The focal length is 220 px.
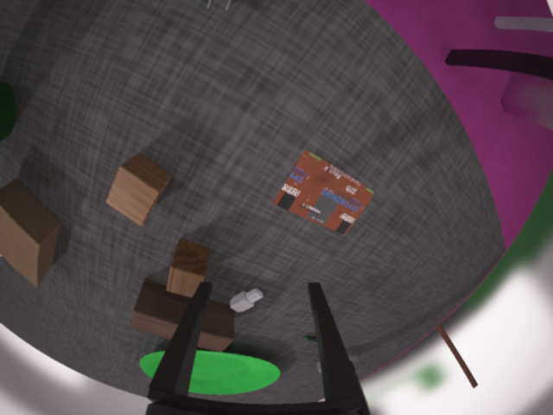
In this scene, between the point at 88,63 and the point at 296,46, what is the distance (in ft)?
0.545

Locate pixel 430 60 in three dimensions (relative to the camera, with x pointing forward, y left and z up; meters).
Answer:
(0.913, -0.920, 0.873)

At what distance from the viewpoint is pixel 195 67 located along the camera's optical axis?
131 millimetres

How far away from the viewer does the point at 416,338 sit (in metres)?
0.468

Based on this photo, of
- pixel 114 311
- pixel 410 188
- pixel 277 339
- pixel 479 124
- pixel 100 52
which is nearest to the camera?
pixel 100 52

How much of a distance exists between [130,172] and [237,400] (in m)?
0.714

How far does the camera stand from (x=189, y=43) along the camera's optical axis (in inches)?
4.77

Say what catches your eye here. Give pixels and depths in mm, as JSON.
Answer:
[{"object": "plug", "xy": [245, 300], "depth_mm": 231}, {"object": "card", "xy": [323, 194], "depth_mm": 196}, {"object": "cube", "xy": [137, 188], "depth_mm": 133}, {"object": "box", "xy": [33, 231], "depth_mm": 126}, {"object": "plate", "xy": [221, 372], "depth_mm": 350}, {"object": "block", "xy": [187, 268], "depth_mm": 169}]

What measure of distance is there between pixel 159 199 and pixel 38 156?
149 millimetres

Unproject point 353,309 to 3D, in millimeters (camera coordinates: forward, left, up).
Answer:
(302, -117, -155)

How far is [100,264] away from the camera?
0.644 ft

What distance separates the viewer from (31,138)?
0.382 feet

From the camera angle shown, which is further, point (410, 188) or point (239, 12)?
point (410, 188)

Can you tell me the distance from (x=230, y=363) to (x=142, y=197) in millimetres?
348

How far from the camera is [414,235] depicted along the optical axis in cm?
24.7

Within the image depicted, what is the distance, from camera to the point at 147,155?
155mm

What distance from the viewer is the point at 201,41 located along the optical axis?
12.2 cm

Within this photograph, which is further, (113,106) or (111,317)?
(111,317)
